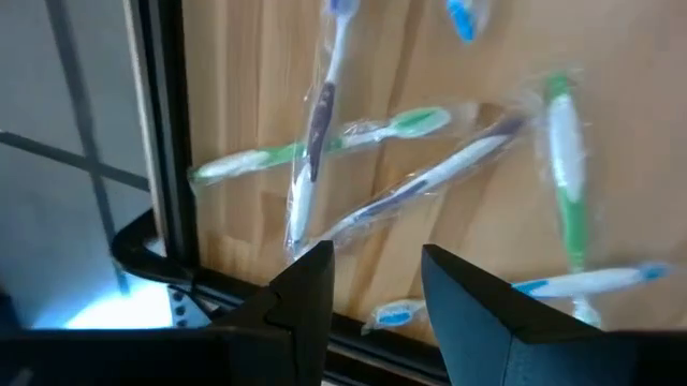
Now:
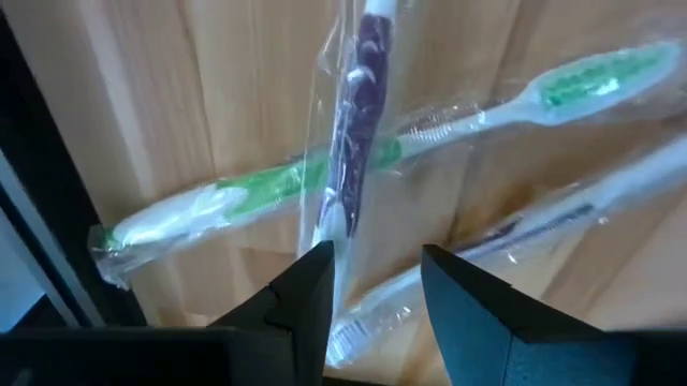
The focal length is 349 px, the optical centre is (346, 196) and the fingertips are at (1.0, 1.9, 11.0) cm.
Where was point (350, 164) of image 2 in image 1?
[314, 144]
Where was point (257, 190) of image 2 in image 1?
[274, 152]
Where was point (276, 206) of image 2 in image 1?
[281, 164]
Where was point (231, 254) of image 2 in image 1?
[256, 194]
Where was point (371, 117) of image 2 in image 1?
[326, 122]
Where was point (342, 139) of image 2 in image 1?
[312, 131]
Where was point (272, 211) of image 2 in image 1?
[279, 166]
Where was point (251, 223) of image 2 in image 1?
[269, 172]
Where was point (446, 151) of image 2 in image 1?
[364, 146]
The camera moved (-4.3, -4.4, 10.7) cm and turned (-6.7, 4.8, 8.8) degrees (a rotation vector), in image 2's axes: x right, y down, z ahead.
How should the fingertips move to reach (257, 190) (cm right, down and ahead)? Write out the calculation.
Match in image 1: (274, 152)
Lens distortion: small
Without the rotation = (274, 152) rotated by (6.7, -4.8, -8.8) degrees = (232, 123)
Shift in y = 123 - 190 = -67 px
Pixels from centre = 123 - 196 = -73 px
Depth = (focal length × move down - pixels from centre × move ahead) / shift = (349 × (-4.4) - (-73) × 10.7) / (-67) = (-1535.6 - (-781.1)) / (-67) = -754.5 / (-67) = 11.3 cm
Right of the camera = (x - centre x) × depth / focal length = (257 - 346) × 11.3 / 349 = -2.9 cm
Down from the camera = (y - centre y) × depth / focal length = (190 - 196) × 11.3 / 349 = -0.2 cm
Offset = (right, down, depth) - fingertips = (-2.9, -0.2, 11.3) - (1.0, 1.9, 11.0) = (-3.9, -2.1, 0.3) cm
Between the fingers? no
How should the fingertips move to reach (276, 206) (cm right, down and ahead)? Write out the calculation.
Match in image 1: (281, 164)
Lens distortion: small
Without the rotation = (281, 164) rotated by (6.7, -4.8, -8.8) degrees = (241, 134)
Shift in y = 134 - 206 = -72 px
Pixels from centre = 134 - 196 = -62 px
Depth = (focal length × move down - pixels from centre × move ahead) / shift = (349 × (-4.4) - (-62) × 10.7) / (-72) = (-1535.6 - (-663.4)) / (-72) = -872.2 / (-72) = 12.1 cm
Right of the camera = (x - centre x) × depth / focal length = (276 - 346) × 12.1 / 349 = -2.4 cm
Down from the camera = (y - centre y) × depth / focal length = (206 - 196) × 12.1 / 349 = 0.3 cm
Offset = (right, down, depth) - fingertips = (-2.4, 0.3, 12.1) - (1.0, 1.9, 11.0) = (-3.4, -1.6, 1.1) cm
Between the fingers? no
